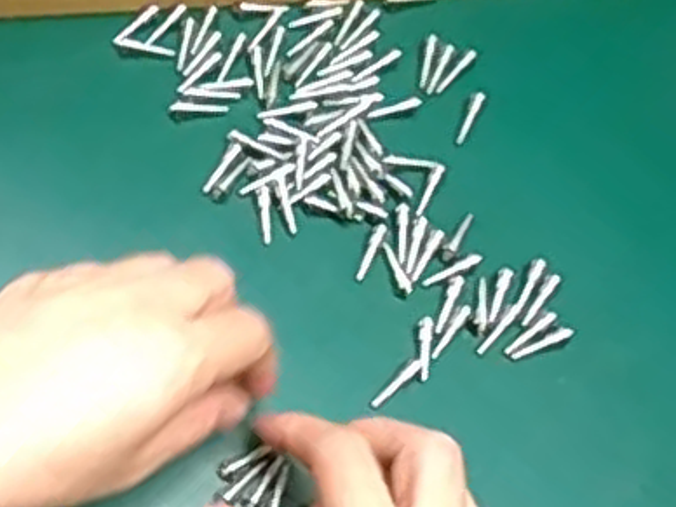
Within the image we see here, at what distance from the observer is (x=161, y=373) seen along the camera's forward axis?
0.983 feet

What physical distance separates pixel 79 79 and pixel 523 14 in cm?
19.2

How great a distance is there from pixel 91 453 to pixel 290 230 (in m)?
0.157

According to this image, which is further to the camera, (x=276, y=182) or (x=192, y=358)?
(x=276, y=182)

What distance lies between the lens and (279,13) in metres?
0.463

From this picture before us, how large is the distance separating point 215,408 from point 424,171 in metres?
0.150

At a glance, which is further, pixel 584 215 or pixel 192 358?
pixel 584 215

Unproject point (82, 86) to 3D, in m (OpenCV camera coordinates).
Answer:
(-0.107, -0.071, 0.436)

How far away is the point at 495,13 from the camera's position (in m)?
0.487

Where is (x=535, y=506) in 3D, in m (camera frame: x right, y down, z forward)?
(0.069, 0.092, 0.399)

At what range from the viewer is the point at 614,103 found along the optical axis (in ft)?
1.583

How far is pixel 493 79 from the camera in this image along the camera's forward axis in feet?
1.552

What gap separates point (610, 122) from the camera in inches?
18.81

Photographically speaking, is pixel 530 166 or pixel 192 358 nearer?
pixel 192 358

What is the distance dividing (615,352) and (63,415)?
232 mm

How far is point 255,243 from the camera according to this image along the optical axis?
0.417m

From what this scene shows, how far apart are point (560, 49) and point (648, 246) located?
9.3 centimetres

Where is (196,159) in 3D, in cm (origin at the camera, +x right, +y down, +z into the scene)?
(-5.8, -3.8, 42.7)

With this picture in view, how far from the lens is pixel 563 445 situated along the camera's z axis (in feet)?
1.352

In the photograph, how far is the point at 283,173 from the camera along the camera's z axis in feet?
1.404

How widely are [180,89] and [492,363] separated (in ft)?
0.541
